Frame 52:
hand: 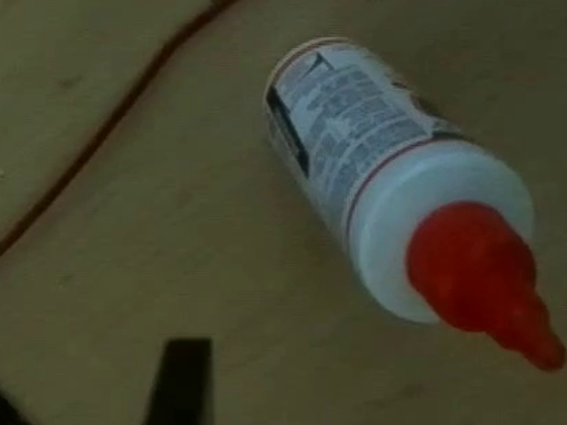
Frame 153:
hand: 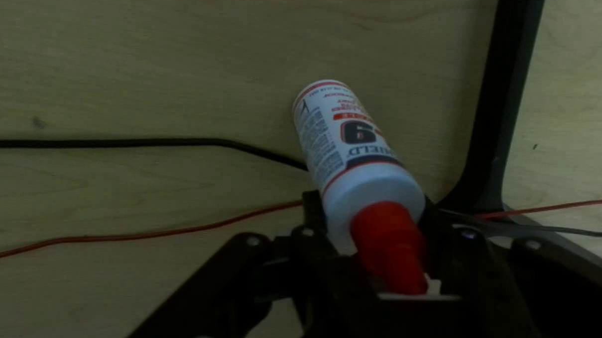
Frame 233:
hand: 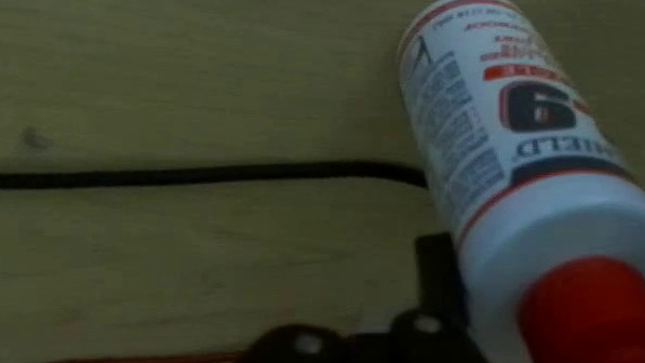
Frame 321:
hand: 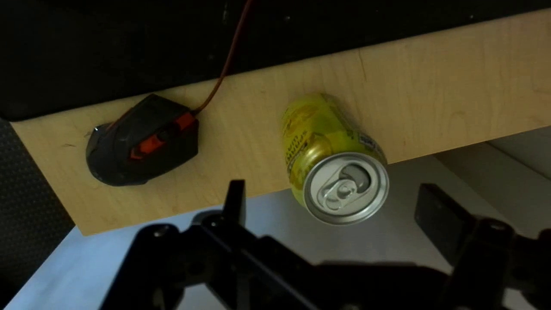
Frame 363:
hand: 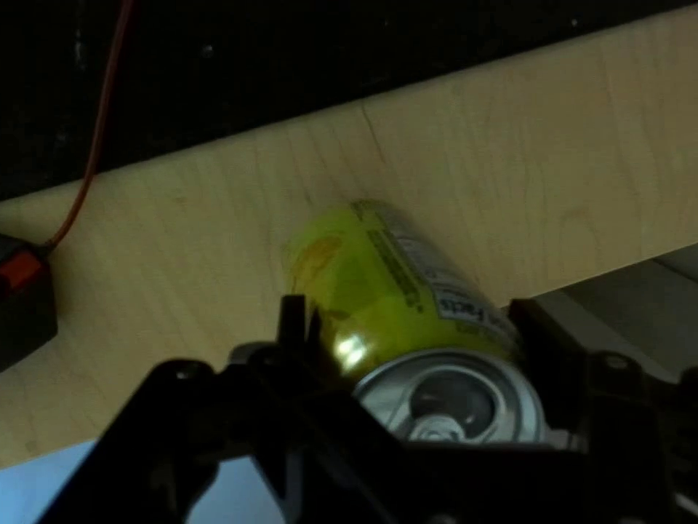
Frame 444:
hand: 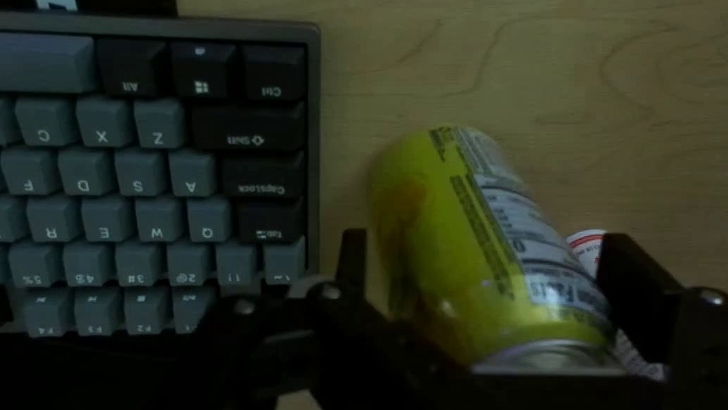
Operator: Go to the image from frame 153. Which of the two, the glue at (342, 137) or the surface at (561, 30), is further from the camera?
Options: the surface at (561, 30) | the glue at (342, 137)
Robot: the surface at (561, 30)
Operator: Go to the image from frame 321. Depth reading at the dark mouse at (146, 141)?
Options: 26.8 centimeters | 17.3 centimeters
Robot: 26.8 centimeters
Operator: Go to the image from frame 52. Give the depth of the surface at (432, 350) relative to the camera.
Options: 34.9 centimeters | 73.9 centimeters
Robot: 34.9 centimeters
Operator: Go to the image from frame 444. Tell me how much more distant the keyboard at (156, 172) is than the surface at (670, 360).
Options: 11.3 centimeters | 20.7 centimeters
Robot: 11.3 centimeters
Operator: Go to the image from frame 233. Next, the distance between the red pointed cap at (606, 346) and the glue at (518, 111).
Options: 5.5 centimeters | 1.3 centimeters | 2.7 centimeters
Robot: 5.5 centimeters
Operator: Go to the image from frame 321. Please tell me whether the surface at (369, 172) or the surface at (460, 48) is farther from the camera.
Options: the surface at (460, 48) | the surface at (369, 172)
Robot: the surface at (460, 48)
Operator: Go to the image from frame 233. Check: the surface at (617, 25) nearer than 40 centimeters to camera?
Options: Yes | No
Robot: Yes
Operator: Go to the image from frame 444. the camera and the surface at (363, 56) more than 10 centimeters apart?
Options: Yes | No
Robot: Yes
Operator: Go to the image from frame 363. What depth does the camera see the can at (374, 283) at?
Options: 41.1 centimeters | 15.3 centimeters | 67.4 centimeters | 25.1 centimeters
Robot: 15.3 centimeters
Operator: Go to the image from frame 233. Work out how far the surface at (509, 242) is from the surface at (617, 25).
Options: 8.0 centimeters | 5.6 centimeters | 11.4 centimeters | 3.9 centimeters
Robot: 11.4 centimeters
